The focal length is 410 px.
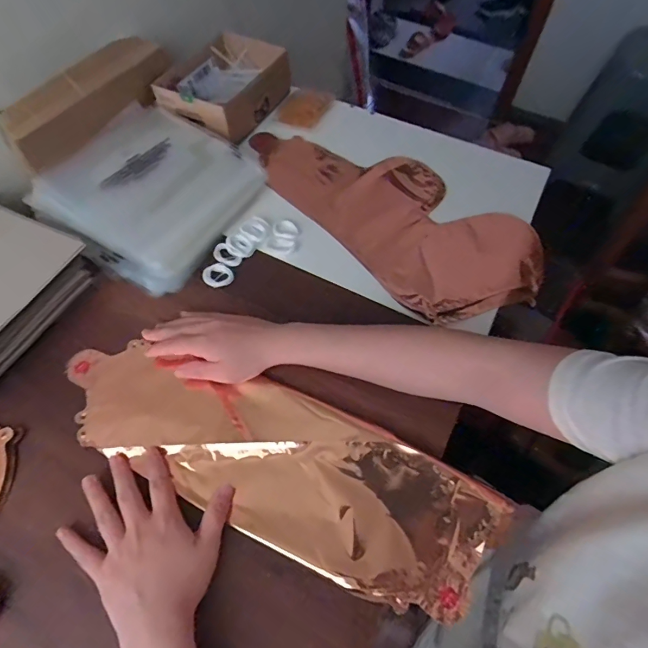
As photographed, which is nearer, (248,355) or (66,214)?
(248,355)

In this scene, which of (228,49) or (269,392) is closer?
(269,392)

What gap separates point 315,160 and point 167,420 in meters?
0.42

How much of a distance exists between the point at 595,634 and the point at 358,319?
12.91 inches

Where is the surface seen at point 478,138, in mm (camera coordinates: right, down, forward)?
(235, -282, 623)

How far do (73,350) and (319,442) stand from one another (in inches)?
11.22

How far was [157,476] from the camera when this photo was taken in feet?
1.22

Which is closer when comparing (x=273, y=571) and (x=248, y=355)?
(x=273, y=571)

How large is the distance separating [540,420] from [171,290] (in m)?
0.41

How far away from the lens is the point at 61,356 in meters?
0.44

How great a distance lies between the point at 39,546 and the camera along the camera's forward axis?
349 millimetres

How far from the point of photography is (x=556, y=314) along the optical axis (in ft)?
2.95

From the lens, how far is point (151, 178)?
0.53m

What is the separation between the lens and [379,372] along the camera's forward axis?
402mm

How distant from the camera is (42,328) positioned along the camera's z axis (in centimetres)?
43.8

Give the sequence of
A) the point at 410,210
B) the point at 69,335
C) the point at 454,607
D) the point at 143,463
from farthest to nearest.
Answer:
the point at 410,210, the point at 69,335, the point at 143,463, the point at 454,607

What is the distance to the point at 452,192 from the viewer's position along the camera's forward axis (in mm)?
797

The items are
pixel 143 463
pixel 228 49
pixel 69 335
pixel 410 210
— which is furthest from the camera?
pixel 228 49

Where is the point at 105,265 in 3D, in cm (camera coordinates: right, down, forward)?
(-25.9, -6.9, 48.5)

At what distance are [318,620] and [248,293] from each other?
331 millimetres

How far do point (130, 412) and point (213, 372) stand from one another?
0.09 m

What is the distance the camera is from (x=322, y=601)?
1.100ft

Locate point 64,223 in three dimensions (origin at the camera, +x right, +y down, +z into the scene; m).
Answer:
(-0.309, -0.119, 0.488)
